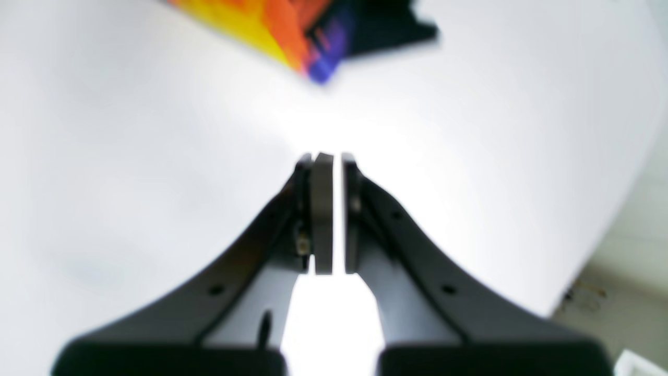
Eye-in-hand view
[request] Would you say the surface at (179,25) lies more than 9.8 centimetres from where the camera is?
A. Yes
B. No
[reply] A
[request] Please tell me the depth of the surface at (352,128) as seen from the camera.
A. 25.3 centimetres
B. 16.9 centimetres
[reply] A
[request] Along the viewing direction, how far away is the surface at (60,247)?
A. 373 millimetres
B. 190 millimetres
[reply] B
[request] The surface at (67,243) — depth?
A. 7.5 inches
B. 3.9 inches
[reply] A
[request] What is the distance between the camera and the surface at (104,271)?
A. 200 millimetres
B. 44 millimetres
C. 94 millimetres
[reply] A
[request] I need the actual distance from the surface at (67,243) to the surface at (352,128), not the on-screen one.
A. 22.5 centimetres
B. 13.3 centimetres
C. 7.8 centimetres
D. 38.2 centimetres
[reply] A
